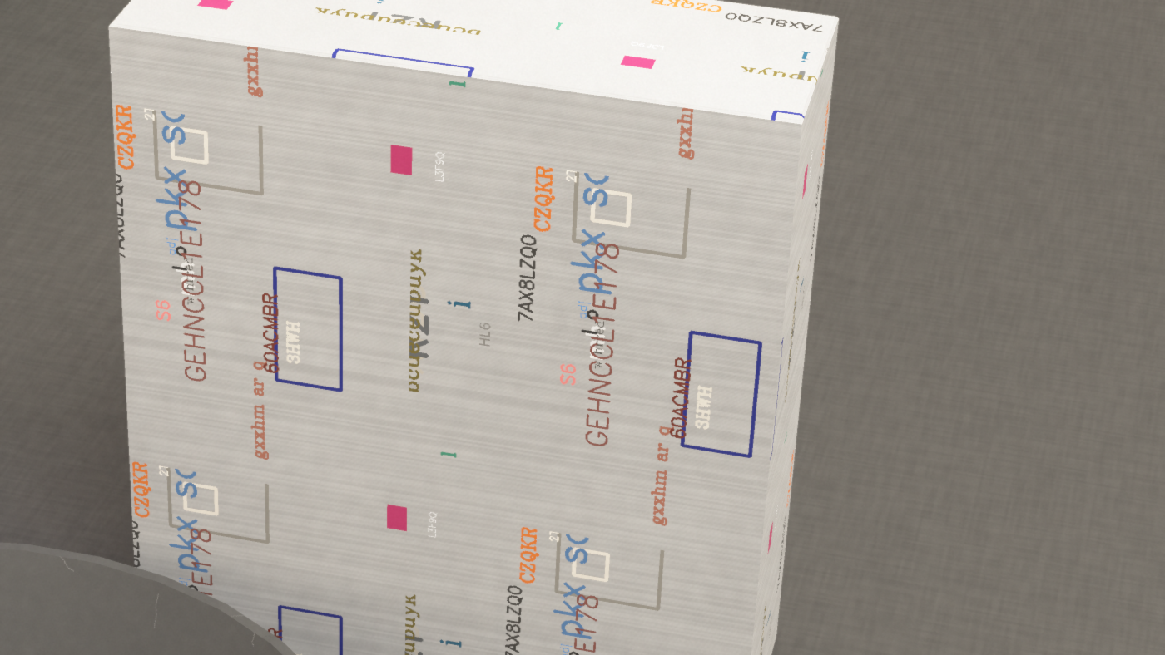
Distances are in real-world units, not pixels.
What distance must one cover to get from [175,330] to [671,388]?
0.133m

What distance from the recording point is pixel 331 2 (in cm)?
71.6

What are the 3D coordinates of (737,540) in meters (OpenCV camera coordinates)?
(0.040, 0.056, 0.738)

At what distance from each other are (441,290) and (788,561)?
0.191 meters

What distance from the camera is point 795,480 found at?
89.8 centimetres

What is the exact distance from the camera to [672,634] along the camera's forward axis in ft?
2.489

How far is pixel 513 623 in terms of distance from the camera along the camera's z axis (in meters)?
0.769

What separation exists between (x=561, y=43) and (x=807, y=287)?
102 mm

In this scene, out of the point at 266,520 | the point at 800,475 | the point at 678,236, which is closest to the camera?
the point at 678,236

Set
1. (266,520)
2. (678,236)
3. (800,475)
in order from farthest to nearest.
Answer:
(800,475), (266,520), (678,236)

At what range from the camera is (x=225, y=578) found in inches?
30.82

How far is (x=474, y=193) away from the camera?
0.702 m

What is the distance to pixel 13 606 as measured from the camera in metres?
0.774

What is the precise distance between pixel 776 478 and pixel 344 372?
118mm

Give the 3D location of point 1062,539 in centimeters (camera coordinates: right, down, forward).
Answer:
(14.9, 6.6, 87.7)

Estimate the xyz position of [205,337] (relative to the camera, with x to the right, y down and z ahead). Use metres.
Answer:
(-0.099, 0.003, 0.743)

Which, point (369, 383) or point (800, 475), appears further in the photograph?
point (800, 475)

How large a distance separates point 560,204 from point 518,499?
9.1cm

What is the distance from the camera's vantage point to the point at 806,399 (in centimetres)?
93.9

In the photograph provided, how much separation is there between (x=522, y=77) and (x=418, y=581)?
15.7cm

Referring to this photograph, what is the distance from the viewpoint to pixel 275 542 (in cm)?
77.2

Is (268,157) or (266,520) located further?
(266,520)
